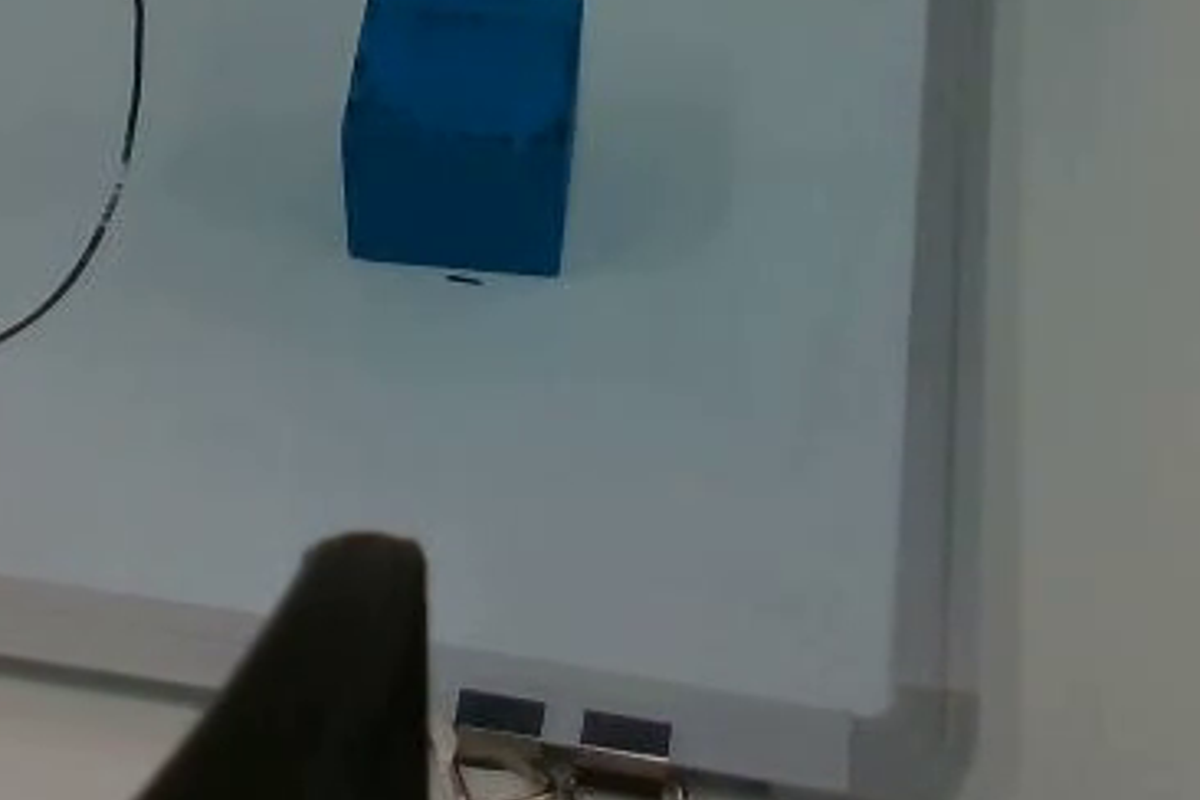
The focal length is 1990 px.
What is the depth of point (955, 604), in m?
0.415
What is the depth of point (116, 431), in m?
0.441
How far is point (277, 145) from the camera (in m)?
0.492
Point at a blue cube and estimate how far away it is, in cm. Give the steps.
Position in the image: (463, 77)
Endpoints: (346, 114), (572, 132)
Apparent span = sqrt((572 - 346)^2 + (132 - 114)^2) = 227 px
Physical span: about 4.9 cm
Distance = focal length * physical span / apparent span = 1990 * 4.9 / 227 = 43.0 cm
